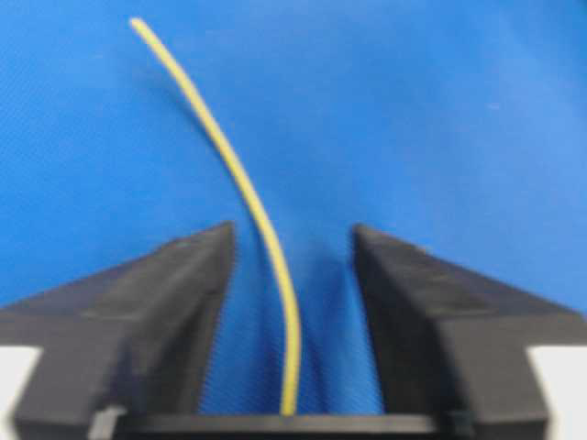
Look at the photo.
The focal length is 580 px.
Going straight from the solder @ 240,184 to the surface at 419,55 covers 74 mm.
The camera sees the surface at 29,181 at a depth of 148 mm.
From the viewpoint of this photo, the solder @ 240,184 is 155 mm away.
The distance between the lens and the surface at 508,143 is 178 mm.
